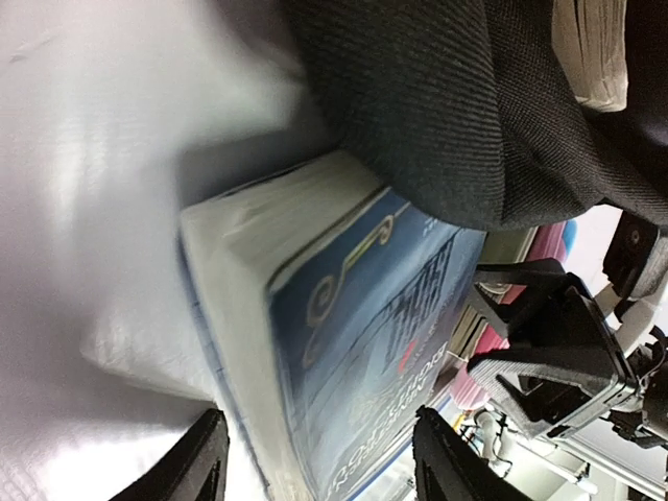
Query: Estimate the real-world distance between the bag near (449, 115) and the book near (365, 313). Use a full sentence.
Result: Measured point to point, the bag near (449, 115) and the book near (365, 313) are 2.1 in apart.
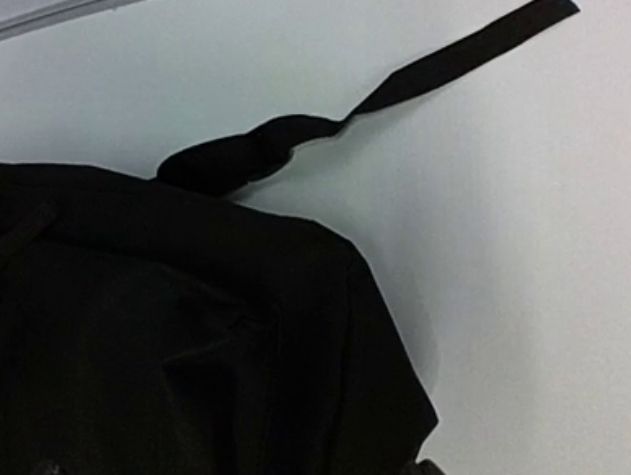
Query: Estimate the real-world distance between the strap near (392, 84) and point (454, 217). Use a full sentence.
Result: Measured point to point, the strap near (392, 84) and point (454, 217) are 3.9 in apart.
